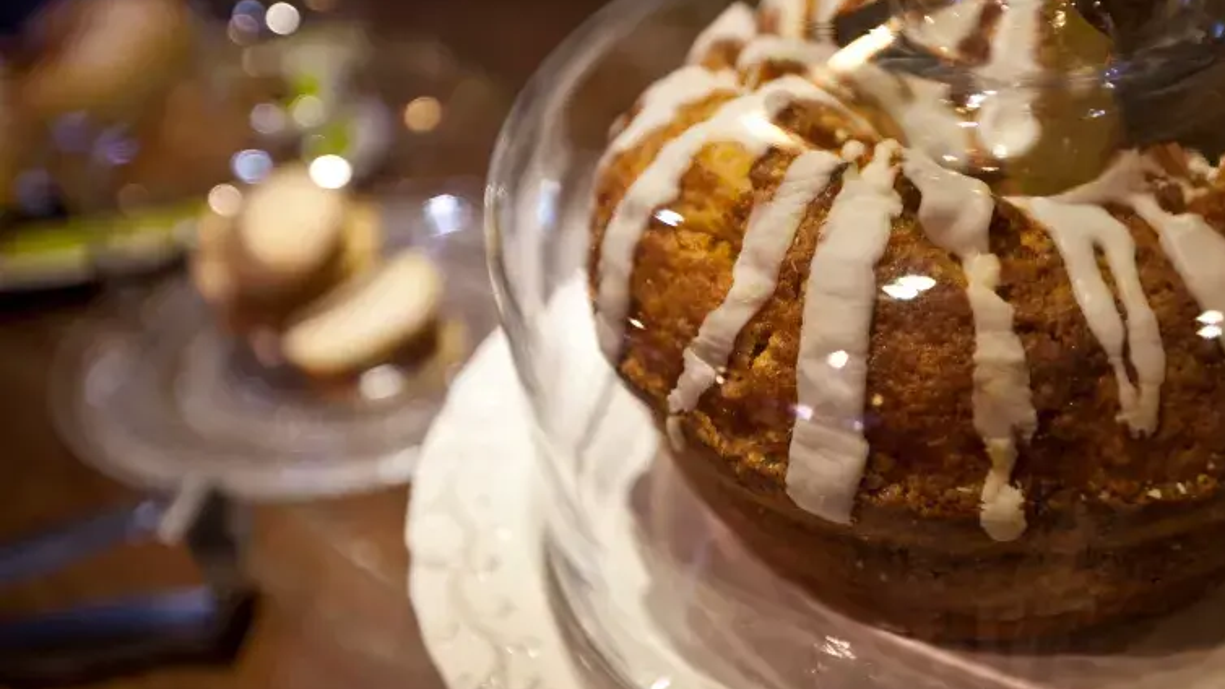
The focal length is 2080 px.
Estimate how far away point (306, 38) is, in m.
1.092
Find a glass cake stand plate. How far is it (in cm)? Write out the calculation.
Pixel: (257, 408)
Edge pixels: (69, 444), (494, 317)
Size in pixels = √((494 - 69)² + (444 - 317)²) = 444 px
Physical size ≈ 17.6 cm
Depth = focal length × physical size / size in pixels = 2080 × 17.6 / 444 = 82.5 cm
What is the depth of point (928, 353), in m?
0.531
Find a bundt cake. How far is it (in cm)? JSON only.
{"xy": [982, 325], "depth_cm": 52.7}
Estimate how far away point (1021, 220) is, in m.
0.536
